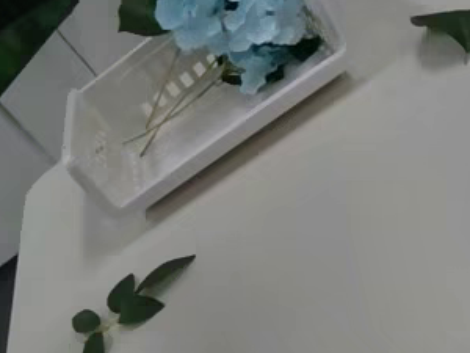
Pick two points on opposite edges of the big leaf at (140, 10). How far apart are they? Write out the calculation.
Actual size ≈ 4.5 cm
Edge pixels: (119, 10), (154, 10)
Size in pixels = 154 − 119 = 35 px
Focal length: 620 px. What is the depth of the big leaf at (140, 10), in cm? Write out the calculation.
Distance = focal length × actual size ÷ size in pixels = 620 × 4.5 ÷ 35 = 79.7 cm
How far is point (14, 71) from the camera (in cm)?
177.6
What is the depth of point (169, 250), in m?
0.685
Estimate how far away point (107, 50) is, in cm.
230.6
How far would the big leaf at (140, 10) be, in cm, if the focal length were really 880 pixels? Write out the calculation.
Distance = focal length × actual size ÷ size in pixels = 880 × 4.5 ÷ 35 = 113.1 cm
